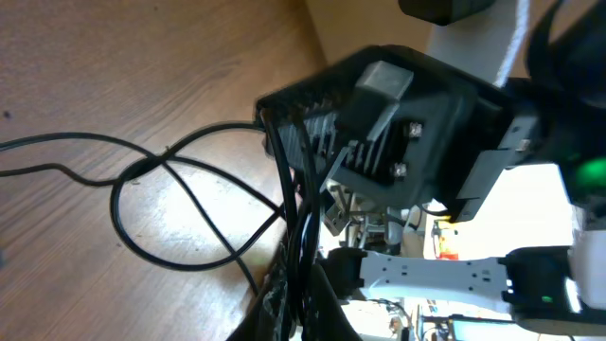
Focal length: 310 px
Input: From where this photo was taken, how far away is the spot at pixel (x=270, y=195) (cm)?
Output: It's about 57.5 centimetres away.
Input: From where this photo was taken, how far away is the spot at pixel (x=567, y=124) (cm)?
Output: It's about 17.6 centimetres away.
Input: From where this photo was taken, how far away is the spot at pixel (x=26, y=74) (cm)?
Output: It's about 26.7 centimetres away.
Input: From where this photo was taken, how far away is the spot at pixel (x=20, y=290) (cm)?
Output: It's about 25.2 centimetres away.
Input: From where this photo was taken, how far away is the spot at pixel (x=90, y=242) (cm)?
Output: It's about 30.0 centimetres away.
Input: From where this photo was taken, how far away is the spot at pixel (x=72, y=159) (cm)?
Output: It's about 29.3 centimetres away.
